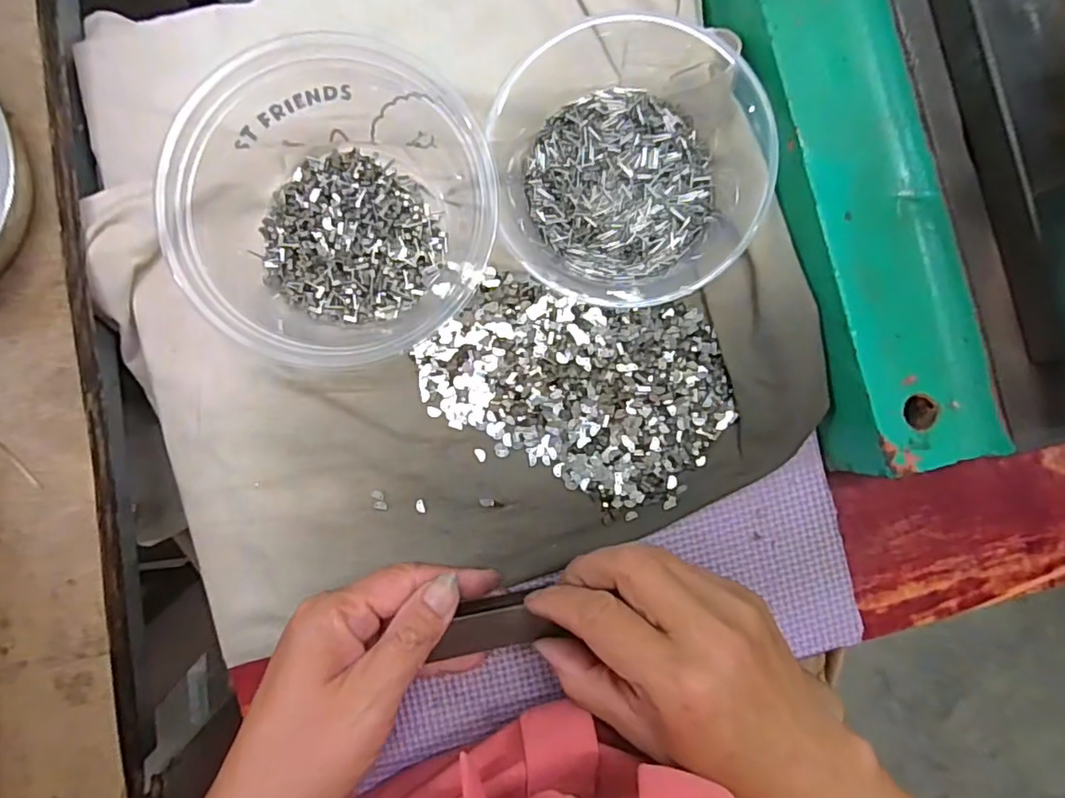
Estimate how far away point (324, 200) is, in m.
0.240
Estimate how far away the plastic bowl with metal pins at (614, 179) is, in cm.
28.3
